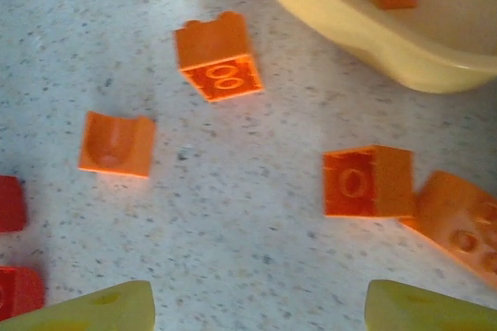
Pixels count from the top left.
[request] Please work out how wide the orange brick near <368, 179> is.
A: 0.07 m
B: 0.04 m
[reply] B
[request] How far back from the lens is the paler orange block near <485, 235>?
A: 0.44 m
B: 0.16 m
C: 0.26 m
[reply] B
